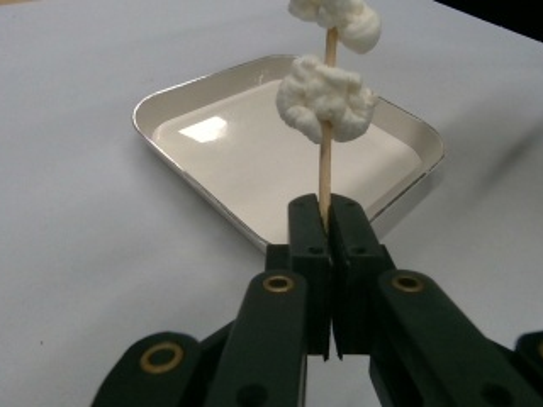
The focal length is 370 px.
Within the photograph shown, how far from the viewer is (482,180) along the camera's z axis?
0.763ft

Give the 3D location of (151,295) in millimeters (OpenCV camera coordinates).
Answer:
(-50, 39, 154)

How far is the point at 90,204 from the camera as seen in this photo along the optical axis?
0.605 feet

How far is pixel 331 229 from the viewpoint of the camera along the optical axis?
0.093 m

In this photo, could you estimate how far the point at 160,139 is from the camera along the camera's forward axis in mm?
221

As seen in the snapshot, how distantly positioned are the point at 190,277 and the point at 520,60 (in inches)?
16.57

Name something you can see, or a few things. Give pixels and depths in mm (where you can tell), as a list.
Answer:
- shallow white tray (180, 95): 235 mm
- thin wooden skewer (326, 165)

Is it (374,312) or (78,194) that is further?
(78,194)

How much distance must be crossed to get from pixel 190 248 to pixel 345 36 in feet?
0.366

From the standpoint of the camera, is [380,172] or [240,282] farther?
[380,172]

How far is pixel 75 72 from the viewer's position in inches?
10.47

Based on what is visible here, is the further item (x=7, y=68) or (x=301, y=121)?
(x=7, y=68)

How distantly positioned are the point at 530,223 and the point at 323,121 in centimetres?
17.2

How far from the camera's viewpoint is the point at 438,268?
18.0 centimetres

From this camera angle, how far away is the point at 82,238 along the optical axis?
0.559 ft

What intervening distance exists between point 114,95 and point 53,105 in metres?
0.037

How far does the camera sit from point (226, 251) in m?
0.174

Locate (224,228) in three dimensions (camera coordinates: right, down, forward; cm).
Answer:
(-2.3, 1.2, 18.3)
